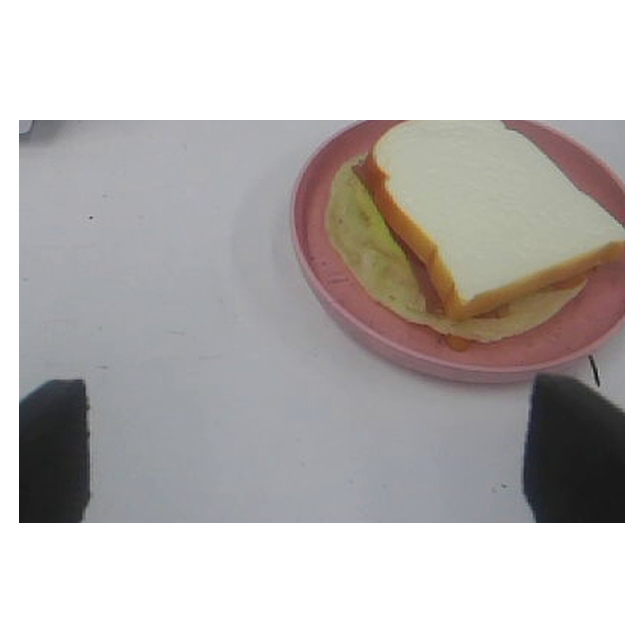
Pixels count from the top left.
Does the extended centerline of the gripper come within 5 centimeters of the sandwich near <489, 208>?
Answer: No.
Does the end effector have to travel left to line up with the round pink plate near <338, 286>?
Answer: No.
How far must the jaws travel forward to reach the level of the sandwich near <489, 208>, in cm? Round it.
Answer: It's 29 centimeters.
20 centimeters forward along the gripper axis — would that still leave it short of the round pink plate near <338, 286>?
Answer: Yes.
